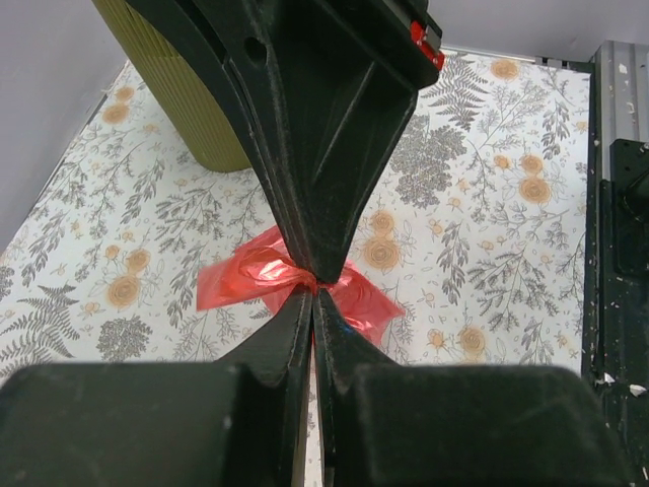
[INFO] the surface at (285,315) to the surface at (183,122) straight line: 406 millimetres
[INFO] the surface at (139,25) to the surface at (106,419) straight line: 385 millimetres
[INFO] the surface at (169,116) to the surface at (588,170) straight line: 536 millimetres
[INFO] the surface at (183,122) depth: 454 millimetres
[INFO] camera-nearest of the surface at (169,116) and the surface at (285,315): the surface at (285,315)
[INFO] the surface at (588,170) distance from lens: 520 millimetres
